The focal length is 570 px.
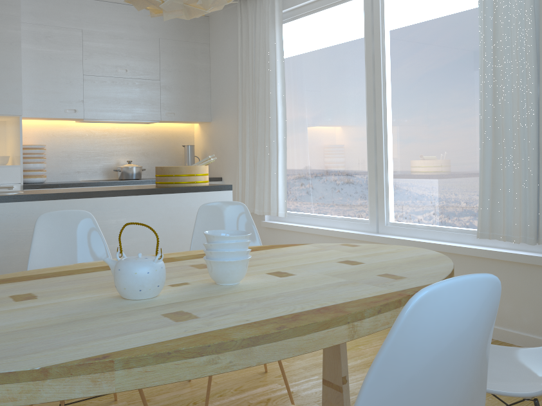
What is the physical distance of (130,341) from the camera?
48.5 inches

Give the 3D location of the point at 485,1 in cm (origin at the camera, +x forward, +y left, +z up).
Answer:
(337, -128, 120)

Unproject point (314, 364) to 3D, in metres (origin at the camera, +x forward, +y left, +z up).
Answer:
(3.18, -0.23, -0.87)

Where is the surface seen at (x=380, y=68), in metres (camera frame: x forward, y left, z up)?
(4.23, -0.82, 1.01)

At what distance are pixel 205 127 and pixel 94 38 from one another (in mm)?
1526

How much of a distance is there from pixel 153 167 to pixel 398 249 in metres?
4.20

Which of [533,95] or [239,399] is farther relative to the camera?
[533,95]

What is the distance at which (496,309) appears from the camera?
1106 mm

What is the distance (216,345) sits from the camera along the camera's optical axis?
1.22 m

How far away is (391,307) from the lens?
155 centimetres

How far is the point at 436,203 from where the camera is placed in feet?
13.0

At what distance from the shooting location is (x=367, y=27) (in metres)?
4.30

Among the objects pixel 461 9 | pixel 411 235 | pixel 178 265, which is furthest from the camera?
pixel 411 235

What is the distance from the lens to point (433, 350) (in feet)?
3.25

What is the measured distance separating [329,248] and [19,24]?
370 centimetres

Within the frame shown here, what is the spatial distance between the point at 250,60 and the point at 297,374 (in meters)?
3.23

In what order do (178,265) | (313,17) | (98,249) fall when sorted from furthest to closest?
(313,17) > (98,249) > (178,265)

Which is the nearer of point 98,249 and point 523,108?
point 98,249

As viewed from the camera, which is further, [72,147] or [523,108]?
[72,147]

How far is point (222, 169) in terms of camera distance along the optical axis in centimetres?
599

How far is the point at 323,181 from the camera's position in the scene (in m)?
4.87

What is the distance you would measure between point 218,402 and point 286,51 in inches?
134

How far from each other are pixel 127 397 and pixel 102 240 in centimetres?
76
